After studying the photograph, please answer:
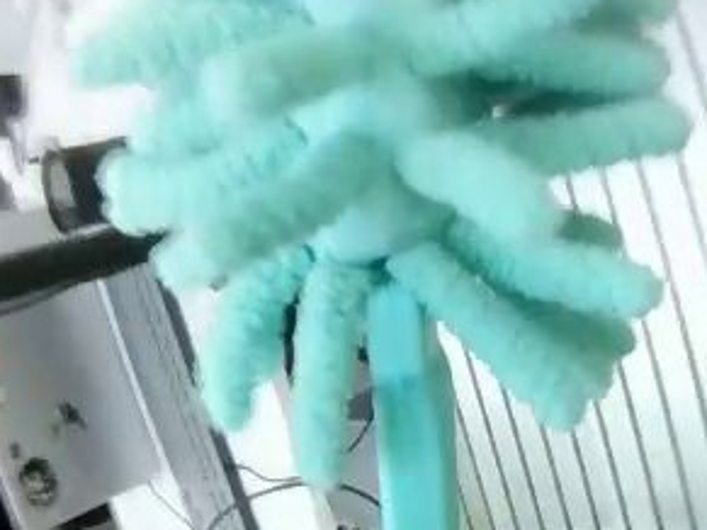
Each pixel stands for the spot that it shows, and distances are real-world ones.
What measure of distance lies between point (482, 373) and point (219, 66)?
0.591 metres

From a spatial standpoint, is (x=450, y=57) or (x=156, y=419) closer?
(x=450, y=57)

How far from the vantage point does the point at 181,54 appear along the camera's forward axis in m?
0.107

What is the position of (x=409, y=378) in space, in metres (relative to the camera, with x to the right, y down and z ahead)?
(0.007, 0.014, 0.107)

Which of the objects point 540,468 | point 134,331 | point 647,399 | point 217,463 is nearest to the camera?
point 647,399

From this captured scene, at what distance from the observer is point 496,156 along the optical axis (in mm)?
96

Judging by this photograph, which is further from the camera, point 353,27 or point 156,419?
point 156,419

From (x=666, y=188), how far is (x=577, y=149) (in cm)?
44.8

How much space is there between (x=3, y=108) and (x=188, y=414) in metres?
0.576

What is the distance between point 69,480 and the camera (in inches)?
35.52

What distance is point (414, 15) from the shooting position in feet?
0.314

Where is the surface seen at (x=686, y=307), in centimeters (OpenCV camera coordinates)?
(20.6, 2.3, 51.8)

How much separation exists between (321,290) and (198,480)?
0.831 metres

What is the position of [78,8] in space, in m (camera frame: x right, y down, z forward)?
(-0.284, -0.269, 0.860)

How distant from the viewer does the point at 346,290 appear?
105 mm

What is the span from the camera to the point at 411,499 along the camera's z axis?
4.42 inches

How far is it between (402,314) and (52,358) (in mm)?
901

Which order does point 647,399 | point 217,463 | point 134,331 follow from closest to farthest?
point 647,399
point 217,463
point 134,331

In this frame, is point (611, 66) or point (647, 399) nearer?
point (611, 66)

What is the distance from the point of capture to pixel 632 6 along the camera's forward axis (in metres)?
0.094

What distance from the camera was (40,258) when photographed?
16.64 inches

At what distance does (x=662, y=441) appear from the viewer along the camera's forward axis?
1.804 ft

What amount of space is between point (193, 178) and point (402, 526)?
5.3 cm
